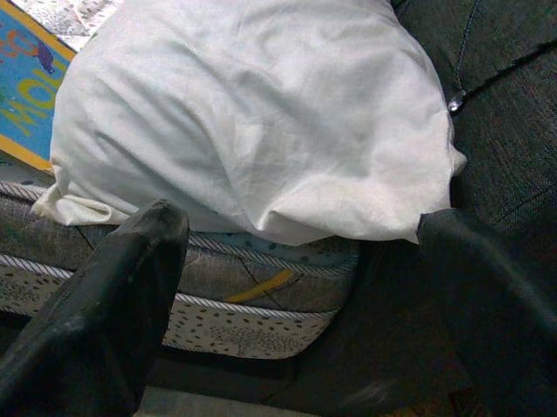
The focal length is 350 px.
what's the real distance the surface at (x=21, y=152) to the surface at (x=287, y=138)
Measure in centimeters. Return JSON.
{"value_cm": 23.4}
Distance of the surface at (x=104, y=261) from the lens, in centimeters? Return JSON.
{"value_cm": 6.6}
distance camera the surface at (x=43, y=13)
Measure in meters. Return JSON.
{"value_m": 0.479}
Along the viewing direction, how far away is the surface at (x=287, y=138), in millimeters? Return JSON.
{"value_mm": 247}
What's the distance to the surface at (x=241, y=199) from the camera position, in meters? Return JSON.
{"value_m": 0.248}
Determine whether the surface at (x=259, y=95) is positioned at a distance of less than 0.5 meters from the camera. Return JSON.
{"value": true}
